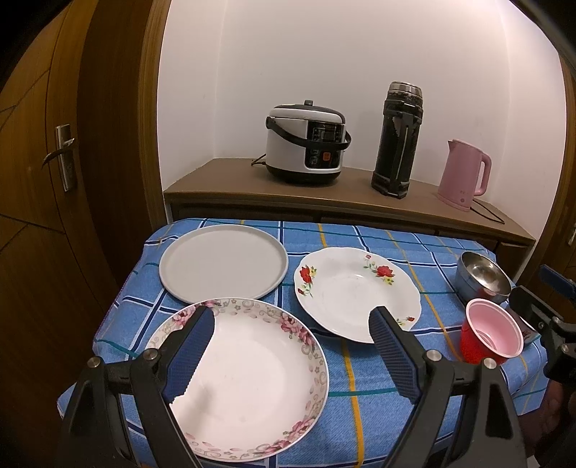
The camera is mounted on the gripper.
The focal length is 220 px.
Q: Depth difference? pixel [381, 67] vs. pixel [273, 372]. Give it in millimetres. Answer in JSON.
A: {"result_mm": 394}
Q: Tell which is farther away: pixel [106, 316] or pixel [317, 114]. Answer in JSON.
A: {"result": "pixel [317, 114]"}
Q: Find the depth of pixel [295, 194]. Give it in millimetres. Answer in JSON.
A: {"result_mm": 487}
